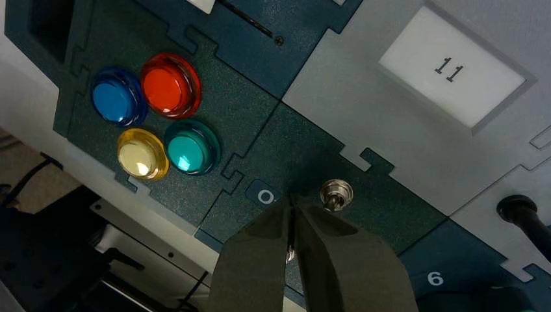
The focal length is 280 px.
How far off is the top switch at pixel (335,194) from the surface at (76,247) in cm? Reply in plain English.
Estimated: 35.9 cm.
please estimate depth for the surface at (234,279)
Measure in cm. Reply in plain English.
Estimated at 7.0 cm.
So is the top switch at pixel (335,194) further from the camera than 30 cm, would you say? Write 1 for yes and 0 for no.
0
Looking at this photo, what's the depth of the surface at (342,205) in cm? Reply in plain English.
Depth: 14.1 cm.
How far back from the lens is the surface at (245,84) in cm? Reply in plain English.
Close to 13.0 cm.
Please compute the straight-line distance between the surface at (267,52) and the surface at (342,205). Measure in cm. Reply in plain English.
I get 8.3 cm.
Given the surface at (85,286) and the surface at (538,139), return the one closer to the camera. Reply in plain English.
The nearer one is the surface at (538,139).
